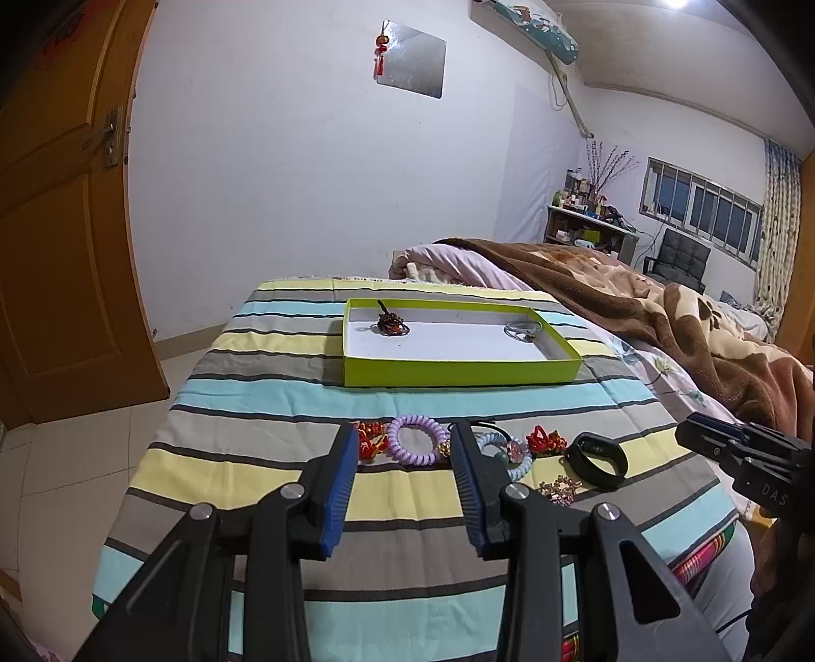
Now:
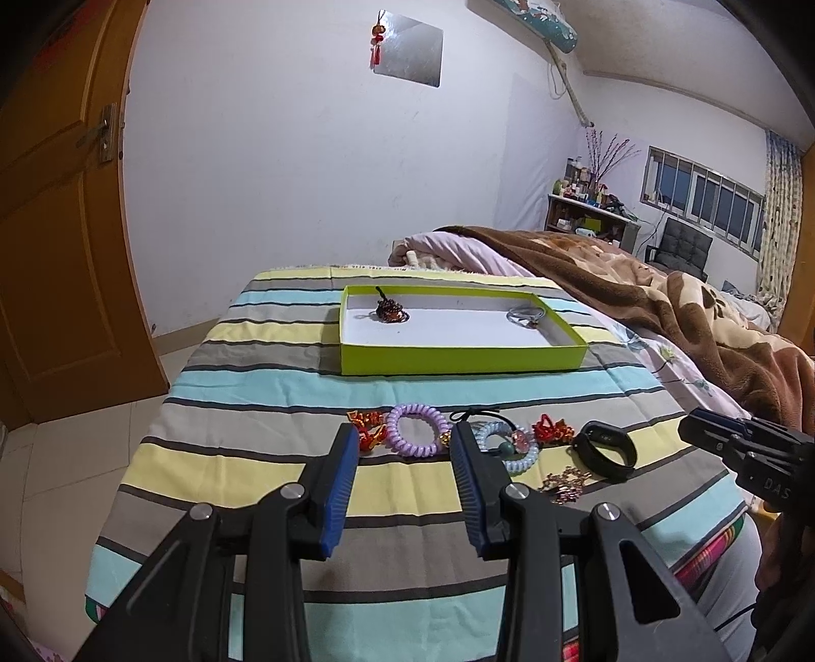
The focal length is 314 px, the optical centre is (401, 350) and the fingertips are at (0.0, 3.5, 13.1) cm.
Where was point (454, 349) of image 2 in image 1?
[453, 363]
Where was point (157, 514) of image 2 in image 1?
[164, 517]
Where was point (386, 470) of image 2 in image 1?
[387, 477]
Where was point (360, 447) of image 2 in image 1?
[361, 453]
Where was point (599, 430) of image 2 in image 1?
[591, 441]
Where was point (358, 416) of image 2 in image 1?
[360, 426]
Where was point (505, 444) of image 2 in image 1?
[500, 454]
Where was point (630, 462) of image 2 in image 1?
[621, 471]
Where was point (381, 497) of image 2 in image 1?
[382, 503]
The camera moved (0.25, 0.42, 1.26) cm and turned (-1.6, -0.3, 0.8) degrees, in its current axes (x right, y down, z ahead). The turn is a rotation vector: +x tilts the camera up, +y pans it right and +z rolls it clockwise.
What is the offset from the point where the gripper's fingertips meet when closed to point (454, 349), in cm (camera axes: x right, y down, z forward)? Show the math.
Match in image 1: (453, 363)
Lens distortion: small
With the camera's turn undone = (453, 363) rotated by (1.6, 0.3, -0.8) degrees = (455, 353)
Parallax in y = 353 − 349 = 4 px, too small to triangulate
Depth by eye ≈ 29.2 cm
Right of the camera = (x − centre x) × depth / focal length = (454 − 401) × 29.2 / 314 = 4.9 cm
Down from the camera = (y − centre y) × depth / focal length = (349 − 350) × 29.2 / 314 = -0.1 cm
Offset = (right, down, depth) − fingertips = (4.9, -0.1, 29.2) − (0.0, 3.5, 13.1) = (4.9, -3.6, 16.1) cm
If I closed now, would that point be between the fingertips? no
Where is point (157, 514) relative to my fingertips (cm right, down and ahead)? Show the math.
Match in image 1: (164, 517)
Lens distortion: too large to triangulate
Depth by eye ≈ 14.3 cm
Right of the camera ≈ -16.7 cm
Down from the camera ≈ 11.3 cm
Offset = (right, down, depth) − fingertips = (-16.7, 11.3, 14.3) − (0.0, 3.5, 13.1) = (-16.7, 7.8, 1.2) cm
If I closed now, would that point be between the fingertips? no
